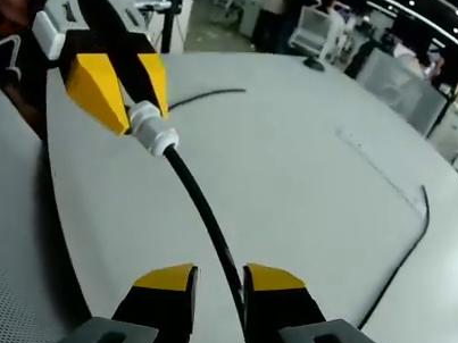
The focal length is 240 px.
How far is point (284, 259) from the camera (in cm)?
25.7
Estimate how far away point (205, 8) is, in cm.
445.1
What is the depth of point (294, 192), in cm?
34.5
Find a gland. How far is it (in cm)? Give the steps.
Position in the image: (151, 128)
Endpoints: (137, 140), (163, 118)
Apparent span = √((163 − 137)² + (140 − 118)²) = 34 px
True span ≈ 1.7 cm
Depth = focal length × true span ÷ apparent span = 240 × 1.7 ÷ 34 = 12.0 cm
